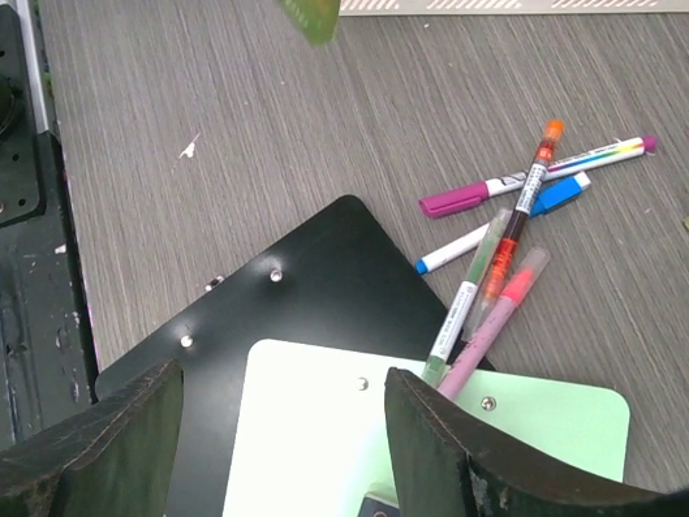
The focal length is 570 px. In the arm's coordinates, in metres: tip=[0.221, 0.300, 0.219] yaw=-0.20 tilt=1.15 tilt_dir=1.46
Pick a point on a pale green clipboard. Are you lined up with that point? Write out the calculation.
Pale green clipboard: at (313, 461)
Spot straight below the gripper: (349, 426)
Error right in the image ≈ -0.023 m
Error up in the image ≈ -0.020 m
Image right, in the arm's axes = (cos(yaw), sin(yaw)) = (cos(-0.20), sin(-0.20)) = (0.980, -0.199)
Image up, in the arm's axes = (-sin(yaw), cos(yaw)) = (0.199, 0.980)
Move = error right * image right + error up * image up = -0.023 * (0.980, -0.199) + (-0.020) * (0.199, 0.980) = (-0.027, -0.015) m
New position = tip + move = (0.221, 0.300) + (-0.027, -0.015) = (0.194, 0.285) m
Distance to move = sqrt((-0.027)^2 + (-0.015)^2) = 0.031 m
Lined up (within 0.02 m)? 0.031 >= 0.02, so no
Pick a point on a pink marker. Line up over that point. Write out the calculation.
Pink marker: at (534, 261)
Spot straight below the gripper: (349, 426)
Error right in the image ≈ 0.113 m
Error up in the image ≈ 0.094 m
Image right, in the arm's axes = (cos(yaw), sin(yaw)) = (cos(-0.20), sin(-0.20)) = (0.980, -0.199)
Image up, in the arm's axes = (-sin(yaw), cos(yaw)) = (0.199, 0.980)
Move = error right * image right + error up * image up = 0.113 * (0.980, -0.199) + 0.094 * (0.199, 0.980) = (0.129, 0.070) m
New position = tip + move = (0.221, 0.300) + (0.129, 0.070) = (0.350, 0.370) m
Distance to move = sqrt(0.129^2 + 0.070^2) = 0.147 m
Lined up to begin with (within 0.02 m)? 0.147 >= 0.02, so no
